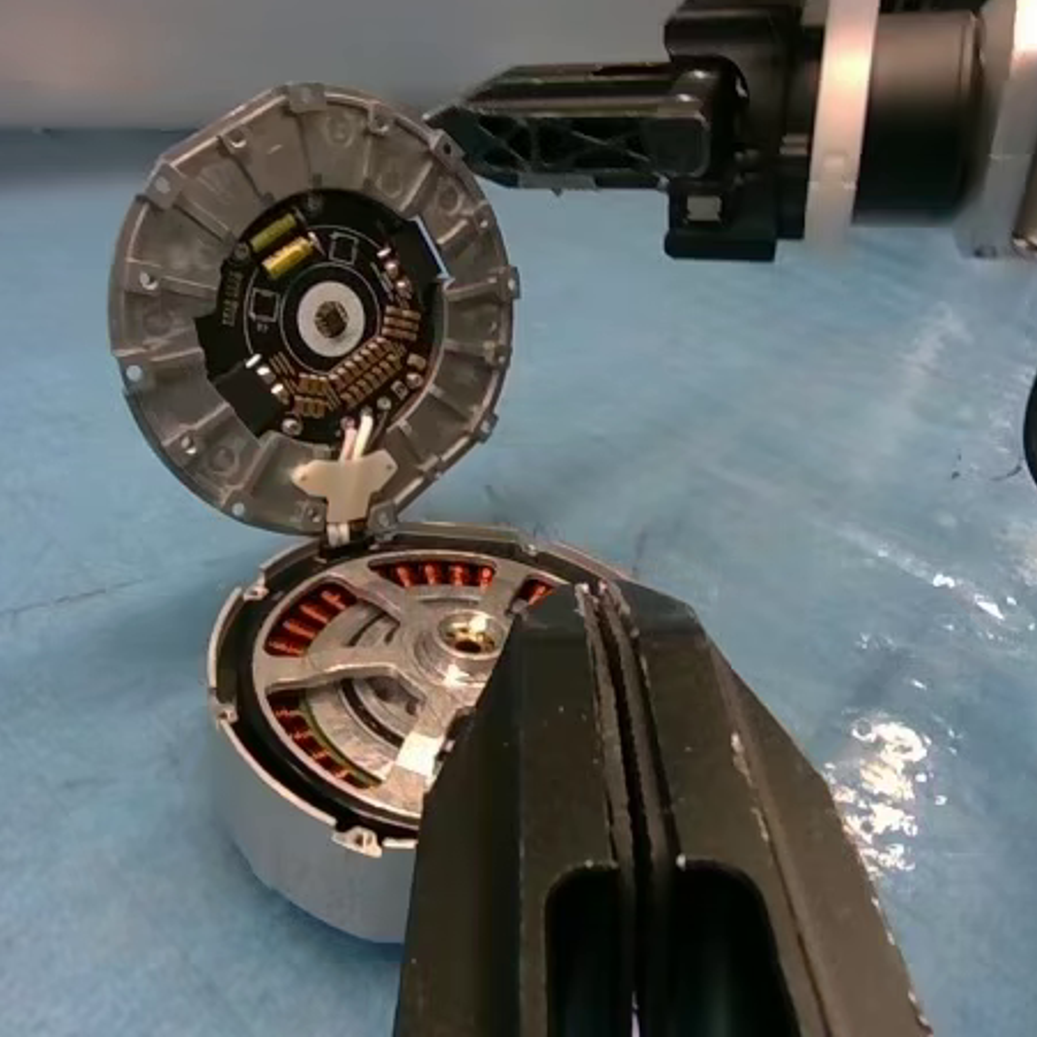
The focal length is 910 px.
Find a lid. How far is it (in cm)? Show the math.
Location: (313, 279)
Edge pixels: (207, 128), (416, 493)
Span in the image = √((416 - 207)² + (493 - 128)²) = 421 px
Real span ≈ 8.6 cm
Depth = focal length · real span / span in the image = 910 · 8.6 / 421 = 18.6 cm
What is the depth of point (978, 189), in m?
0.191
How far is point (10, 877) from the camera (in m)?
0.158
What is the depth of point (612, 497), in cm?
29.8
